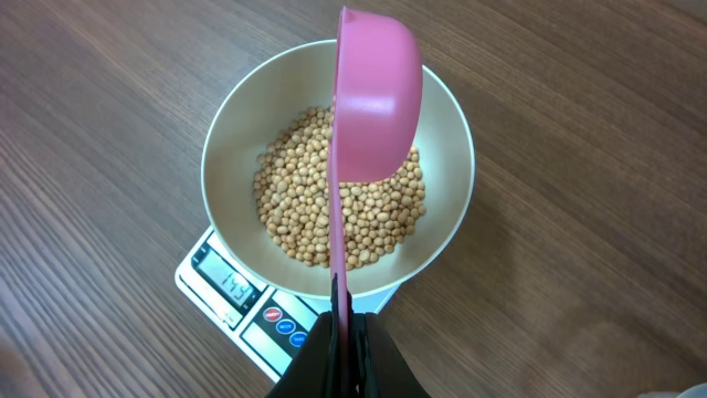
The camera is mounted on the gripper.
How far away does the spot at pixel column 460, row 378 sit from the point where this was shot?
0.274 m
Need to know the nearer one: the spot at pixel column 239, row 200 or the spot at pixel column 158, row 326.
the spot at pixel column 239, row 200
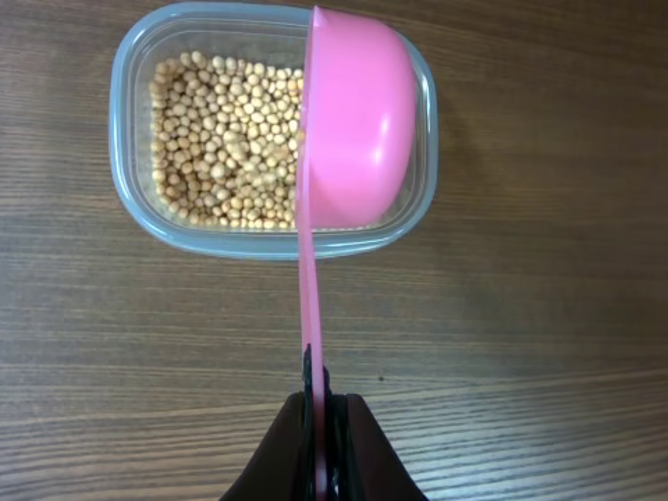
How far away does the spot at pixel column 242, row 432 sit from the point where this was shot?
0.290 m
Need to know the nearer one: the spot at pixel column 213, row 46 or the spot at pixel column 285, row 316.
the spot at pixel column 213, row 46
